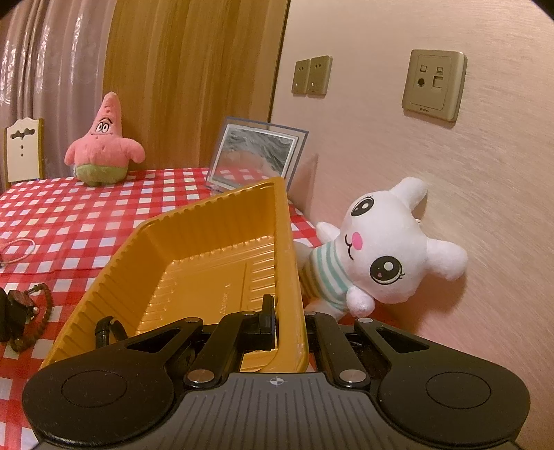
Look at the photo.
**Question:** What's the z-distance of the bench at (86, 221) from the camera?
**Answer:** Maybe 40.8 cm.

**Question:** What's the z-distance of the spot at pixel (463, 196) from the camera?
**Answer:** Maybe 21.0 cm.

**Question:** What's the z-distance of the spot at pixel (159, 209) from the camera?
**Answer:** Maybe 48.3 cm.

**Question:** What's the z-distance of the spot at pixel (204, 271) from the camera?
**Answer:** Maybe 26.7 cm.

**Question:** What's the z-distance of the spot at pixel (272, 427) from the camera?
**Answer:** Maybe 4.1 cm.

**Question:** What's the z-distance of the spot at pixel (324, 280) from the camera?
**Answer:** Maybe 26.5 cm.

